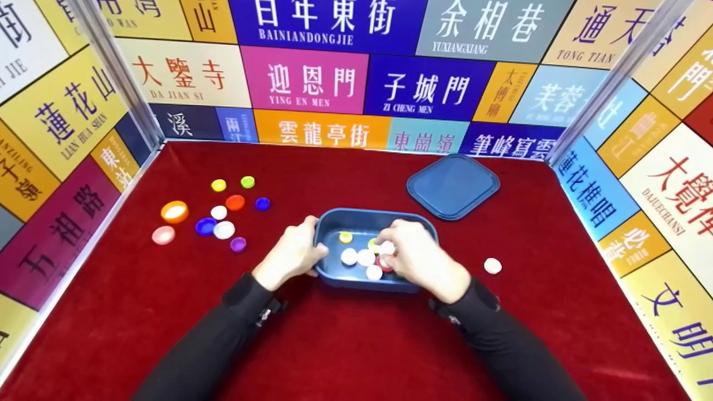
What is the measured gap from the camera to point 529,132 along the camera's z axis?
0.881 meters

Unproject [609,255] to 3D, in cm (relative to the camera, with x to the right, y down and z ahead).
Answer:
(65.1, 12.5, 73.6)

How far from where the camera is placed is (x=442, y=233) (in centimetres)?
67.4

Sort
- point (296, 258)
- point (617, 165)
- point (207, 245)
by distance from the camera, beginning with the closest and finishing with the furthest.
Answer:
1. point (296, 258)
2. point (207, 245)
3. point (617, 165)

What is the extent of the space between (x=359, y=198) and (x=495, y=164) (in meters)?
0.420

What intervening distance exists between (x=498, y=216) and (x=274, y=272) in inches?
21.62

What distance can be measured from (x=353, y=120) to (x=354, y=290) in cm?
49.3

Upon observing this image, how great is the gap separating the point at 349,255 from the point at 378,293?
9.6 cm

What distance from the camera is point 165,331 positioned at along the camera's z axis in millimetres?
513

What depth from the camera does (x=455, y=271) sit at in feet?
1.465

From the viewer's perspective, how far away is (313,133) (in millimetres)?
874

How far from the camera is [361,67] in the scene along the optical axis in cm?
73.0

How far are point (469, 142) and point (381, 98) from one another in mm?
320

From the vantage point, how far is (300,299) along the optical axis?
0.557 m

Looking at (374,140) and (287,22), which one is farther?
(374,140)

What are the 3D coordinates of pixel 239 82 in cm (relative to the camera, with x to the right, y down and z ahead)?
(-28.6, -31.8, 76.4)

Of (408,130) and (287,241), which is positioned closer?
(287,241)

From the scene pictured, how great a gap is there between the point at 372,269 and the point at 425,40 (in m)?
0.532

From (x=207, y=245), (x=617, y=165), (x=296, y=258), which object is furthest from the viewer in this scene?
(x=617, y=165)

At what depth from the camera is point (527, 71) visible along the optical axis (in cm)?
73.4

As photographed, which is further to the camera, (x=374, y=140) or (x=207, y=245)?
(x=374, y=140)

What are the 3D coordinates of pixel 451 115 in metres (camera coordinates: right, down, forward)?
(0.289, -0.254, 0.831)

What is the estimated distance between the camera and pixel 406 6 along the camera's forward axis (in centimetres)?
62.2
